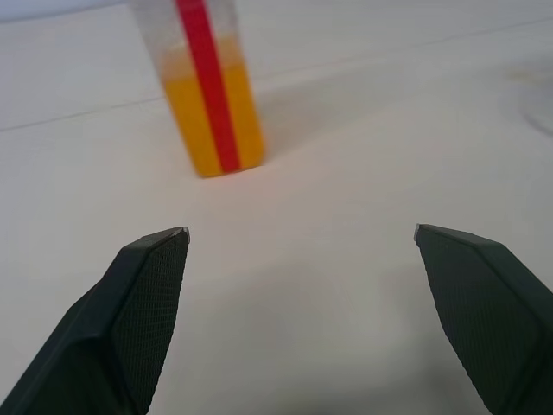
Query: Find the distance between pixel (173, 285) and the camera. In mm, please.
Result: approx. 88 mm
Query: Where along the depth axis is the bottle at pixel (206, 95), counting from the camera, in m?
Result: approx. 0.163 m
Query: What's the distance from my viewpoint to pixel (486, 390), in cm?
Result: approx. 7.0 cm
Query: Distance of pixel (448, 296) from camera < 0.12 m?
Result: yes
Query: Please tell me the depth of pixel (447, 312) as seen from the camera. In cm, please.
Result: approx. 8.5 cm
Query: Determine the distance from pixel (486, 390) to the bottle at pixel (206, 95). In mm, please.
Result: approx. 153 mm
